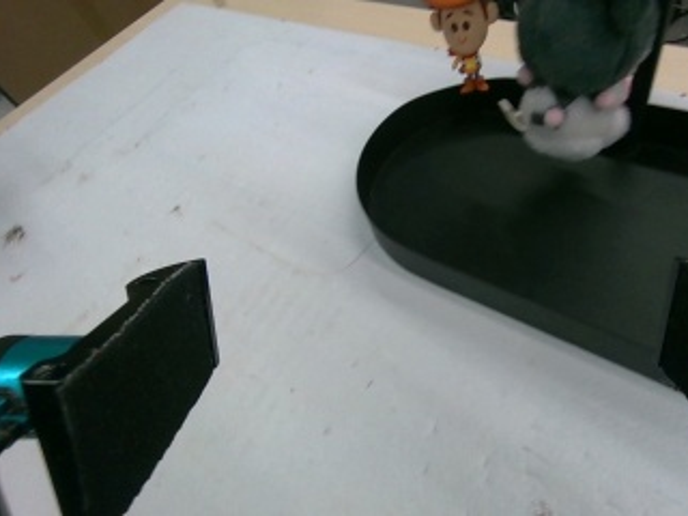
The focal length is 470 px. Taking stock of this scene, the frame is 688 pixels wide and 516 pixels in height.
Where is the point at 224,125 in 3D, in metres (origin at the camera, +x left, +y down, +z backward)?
(0.106, -0.119, -0.429)

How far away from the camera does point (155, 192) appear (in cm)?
40.2

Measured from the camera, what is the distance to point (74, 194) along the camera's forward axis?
43.5 cm

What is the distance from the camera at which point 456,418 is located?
0.228 m

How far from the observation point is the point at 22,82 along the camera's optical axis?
1635 mm

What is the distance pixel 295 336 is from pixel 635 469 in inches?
7.28

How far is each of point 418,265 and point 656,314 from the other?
0.417 ft

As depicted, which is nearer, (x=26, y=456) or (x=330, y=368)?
(x=330, y=368)

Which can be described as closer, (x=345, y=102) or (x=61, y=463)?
(x=61, y=463)

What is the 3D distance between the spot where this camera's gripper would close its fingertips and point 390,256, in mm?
179

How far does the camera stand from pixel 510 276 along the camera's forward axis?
10.29 inches

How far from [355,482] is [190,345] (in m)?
0.170

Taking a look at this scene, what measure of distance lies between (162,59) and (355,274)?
0.402 m

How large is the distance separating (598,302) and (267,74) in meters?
0.365

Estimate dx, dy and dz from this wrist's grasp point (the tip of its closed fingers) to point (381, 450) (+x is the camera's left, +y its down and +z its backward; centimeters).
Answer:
(0.0, 8.9, -11.9)

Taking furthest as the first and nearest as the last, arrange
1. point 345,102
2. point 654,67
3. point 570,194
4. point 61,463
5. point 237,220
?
point 345,102
point 237,220
point 570,194
point 654,67
point 61,463

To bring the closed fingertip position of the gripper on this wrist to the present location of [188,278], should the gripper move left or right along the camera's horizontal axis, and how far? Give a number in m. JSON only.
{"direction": "left", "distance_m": 0.047}

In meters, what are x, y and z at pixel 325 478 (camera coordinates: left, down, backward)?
(0.009, 0.109, -0.231)

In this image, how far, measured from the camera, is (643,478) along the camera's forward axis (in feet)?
0.622

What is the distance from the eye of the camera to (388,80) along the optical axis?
1.304 feet

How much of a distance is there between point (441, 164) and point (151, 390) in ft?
0.926

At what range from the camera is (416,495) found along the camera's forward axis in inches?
8.43

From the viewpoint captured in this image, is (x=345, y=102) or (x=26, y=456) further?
(x=345, y=102)

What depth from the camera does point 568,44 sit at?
0.211 metres

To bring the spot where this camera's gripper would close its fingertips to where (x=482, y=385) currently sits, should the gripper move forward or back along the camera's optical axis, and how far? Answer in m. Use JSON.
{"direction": "forward", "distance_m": 0.122}

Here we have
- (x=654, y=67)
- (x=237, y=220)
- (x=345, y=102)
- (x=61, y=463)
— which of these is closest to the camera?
(x=61, y=463)

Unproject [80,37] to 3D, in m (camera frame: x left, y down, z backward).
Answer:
(0.896, -0.755, -1.670)
